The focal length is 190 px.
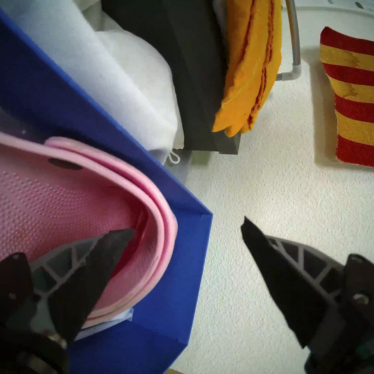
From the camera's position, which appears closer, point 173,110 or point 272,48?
point 173,110

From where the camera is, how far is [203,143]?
0.843 feet

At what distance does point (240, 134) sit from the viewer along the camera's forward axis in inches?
10.01

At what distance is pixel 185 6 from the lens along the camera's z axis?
0.324 feet

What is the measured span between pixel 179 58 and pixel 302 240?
10.55 inches

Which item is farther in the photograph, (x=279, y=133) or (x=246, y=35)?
(x=279, y=133)

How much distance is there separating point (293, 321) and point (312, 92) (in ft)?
1.328

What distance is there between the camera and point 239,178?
0.314m

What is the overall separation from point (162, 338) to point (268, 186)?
25.8 centimetres

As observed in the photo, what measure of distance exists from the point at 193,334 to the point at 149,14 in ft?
1.205

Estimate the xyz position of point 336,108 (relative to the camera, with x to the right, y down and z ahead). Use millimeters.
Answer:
(250, -129, 264)

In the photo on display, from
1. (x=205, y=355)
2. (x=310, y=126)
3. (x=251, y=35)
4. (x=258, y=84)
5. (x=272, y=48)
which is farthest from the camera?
(x=310, y=126)

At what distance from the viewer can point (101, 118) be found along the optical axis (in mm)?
62

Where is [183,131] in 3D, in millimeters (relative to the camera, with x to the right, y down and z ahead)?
(-5, -71, 233)

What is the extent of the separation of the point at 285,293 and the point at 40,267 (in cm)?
10.0

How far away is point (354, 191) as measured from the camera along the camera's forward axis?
236 millimetres

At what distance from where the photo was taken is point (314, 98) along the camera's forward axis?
314mm

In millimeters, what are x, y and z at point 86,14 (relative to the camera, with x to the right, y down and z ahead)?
(-59, -101, 84)

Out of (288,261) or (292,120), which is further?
(292,120)

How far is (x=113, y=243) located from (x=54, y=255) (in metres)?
0.029

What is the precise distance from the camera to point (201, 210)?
0.216m

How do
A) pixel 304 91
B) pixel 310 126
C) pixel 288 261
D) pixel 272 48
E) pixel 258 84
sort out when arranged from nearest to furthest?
pixel 288 261 → pixel 272 48 → pixel 258 84 → pixel 310 126 → pixel 304 91

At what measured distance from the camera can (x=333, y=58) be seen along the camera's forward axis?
0.303m
